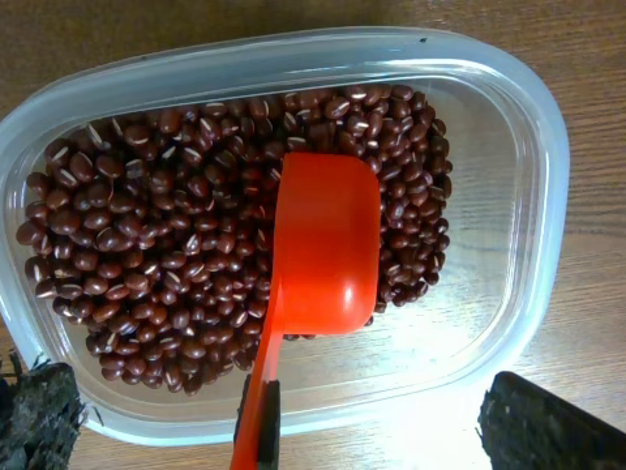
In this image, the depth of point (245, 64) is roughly 101 millimetres.
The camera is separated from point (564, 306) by 233 millimetres.
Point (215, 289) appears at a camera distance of 133 millimetres.
